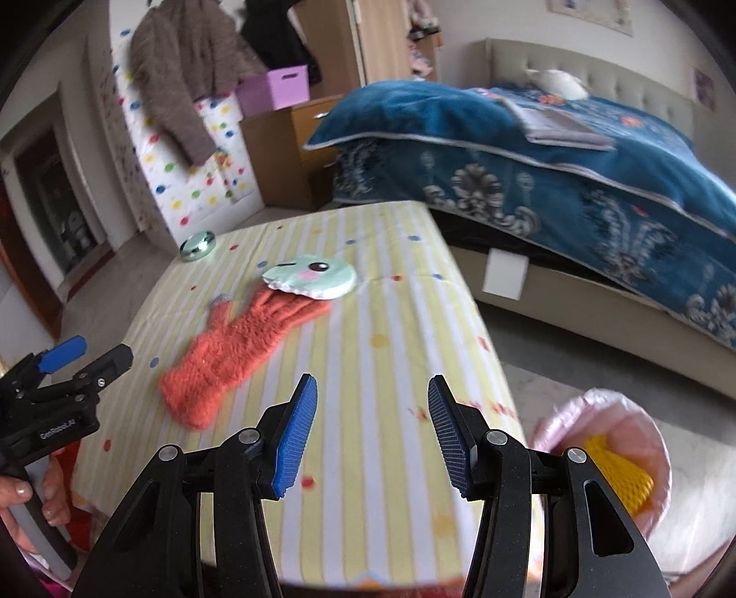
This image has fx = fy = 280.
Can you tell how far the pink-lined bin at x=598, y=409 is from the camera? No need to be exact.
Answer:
The camera is 12 inches from the pink-lined bin at x=598, y=409.
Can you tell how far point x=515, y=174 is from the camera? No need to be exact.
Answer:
The camera is 15 inches from point x=515, y=174.
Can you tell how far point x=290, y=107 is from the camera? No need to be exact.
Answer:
The camera is 40 inches from point x=290, y=107.
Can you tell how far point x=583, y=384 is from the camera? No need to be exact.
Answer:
The camera is 22 inches from point x=583, y=384.
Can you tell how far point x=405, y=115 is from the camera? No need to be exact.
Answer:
The camera is 15 inches from point x=405, y=115.
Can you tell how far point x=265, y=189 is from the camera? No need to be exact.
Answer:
The camera is 58 inches from point x=265, y=189.
